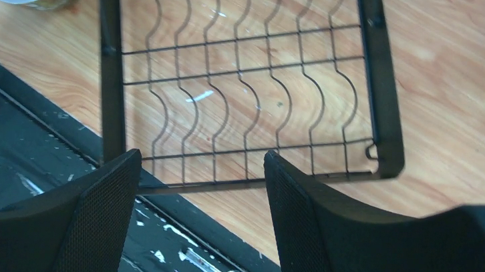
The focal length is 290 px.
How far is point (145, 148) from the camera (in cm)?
35.1
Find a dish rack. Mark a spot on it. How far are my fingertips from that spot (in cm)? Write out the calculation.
Where the fingertips would meet: at (201, 156), depth: about 14.9 cm
Dish rack: at (248, 63), depth: about 34.7 cm
Forward = object depth - fingertip depth = 34.7 - 14.9 = 19.8 cm
Right of the fingertips: about 4.8 cm
Down from the fingertips: about -8.6 cm
Total distance = sqrt(forward^2 + right^2 + down^2) = sqrt(19.8^2 + 4.8^2 + (-8.6)^2) = 22.1 cm
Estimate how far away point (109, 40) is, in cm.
30.6
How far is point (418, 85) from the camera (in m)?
0.324
